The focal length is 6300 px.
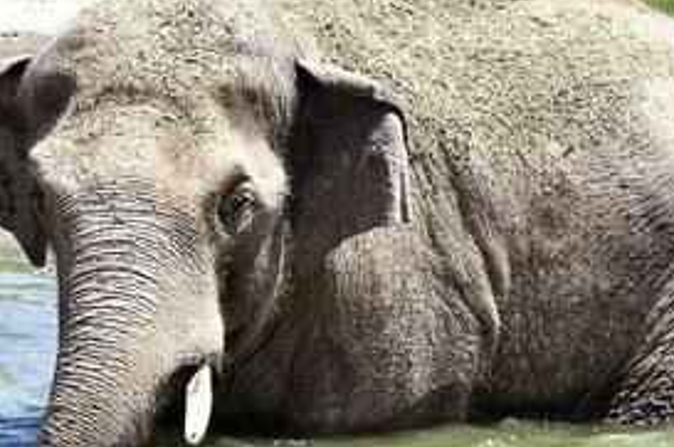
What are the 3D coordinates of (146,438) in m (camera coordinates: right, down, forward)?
(-0.45, 0.51, 14.97)

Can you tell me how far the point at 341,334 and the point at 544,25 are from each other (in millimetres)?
1469

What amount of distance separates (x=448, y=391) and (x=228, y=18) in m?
1.91

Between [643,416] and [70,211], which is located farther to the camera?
[643,416]

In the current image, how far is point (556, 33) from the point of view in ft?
56.3

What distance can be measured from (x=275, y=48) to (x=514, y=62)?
181cm

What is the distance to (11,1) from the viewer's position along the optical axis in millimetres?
25393

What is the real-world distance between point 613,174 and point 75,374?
3287 mm

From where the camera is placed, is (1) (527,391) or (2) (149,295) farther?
(1) (527,391)

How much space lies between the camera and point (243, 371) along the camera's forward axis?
52.9ft

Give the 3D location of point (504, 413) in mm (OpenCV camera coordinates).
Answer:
(458, 519, 17198)

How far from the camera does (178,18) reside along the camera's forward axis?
1499 cm

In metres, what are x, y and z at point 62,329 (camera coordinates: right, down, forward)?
(-0.61, 0.24, 14.10)

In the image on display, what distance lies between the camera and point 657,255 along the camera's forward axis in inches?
665

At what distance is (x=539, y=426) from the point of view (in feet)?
56.2

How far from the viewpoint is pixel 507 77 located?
55.4 ft

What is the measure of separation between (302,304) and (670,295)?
1352 millimetres

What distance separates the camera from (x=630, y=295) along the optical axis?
55.6 feet

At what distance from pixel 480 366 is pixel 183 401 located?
188 centimetres

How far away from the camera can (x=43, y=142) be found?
14608 millimetres

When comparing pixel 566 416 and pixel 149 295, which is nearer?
pixel 149 295
